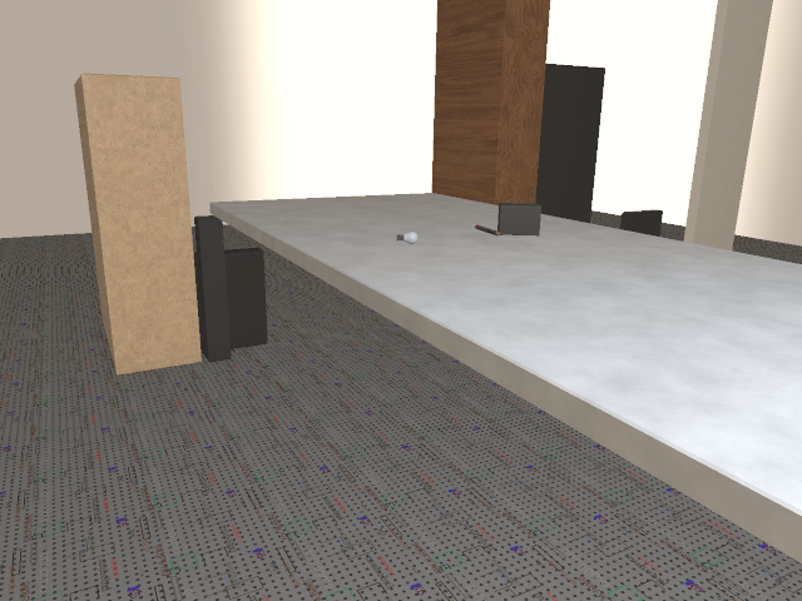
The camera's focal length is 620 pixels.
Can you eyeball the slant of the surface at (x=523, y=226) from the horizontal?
roughly 90 degrees

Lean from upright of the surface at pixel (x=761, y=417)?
roughly 90 degrees

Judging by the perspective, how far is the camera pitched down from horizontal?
roughly 16 degrees

